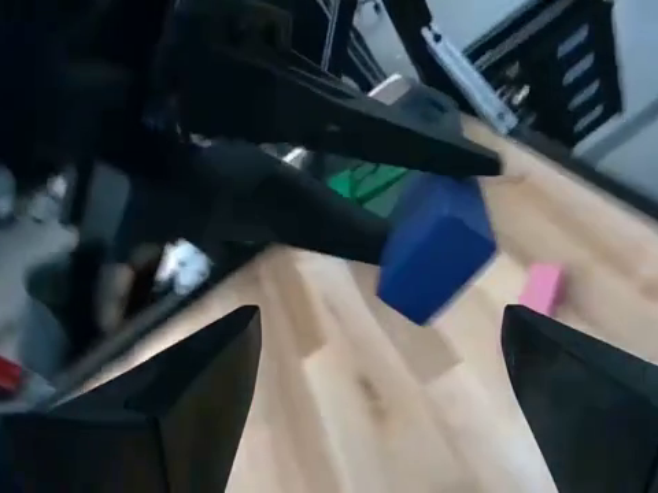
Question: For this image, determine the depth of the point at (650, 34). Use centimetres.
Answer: 147.0 cm

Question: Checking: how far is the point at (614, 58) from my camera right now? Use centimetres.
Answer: 59.0 cm

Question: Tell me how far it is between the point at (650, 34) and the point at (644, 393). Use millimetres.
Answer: 1911 mm

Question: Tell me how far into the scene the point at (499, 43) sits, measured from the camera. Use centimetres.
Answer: 57.8 cm

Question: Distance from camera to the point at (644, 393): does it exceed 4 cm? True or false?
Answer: True

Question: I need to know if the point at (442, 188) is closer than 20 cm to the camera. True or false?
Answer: True

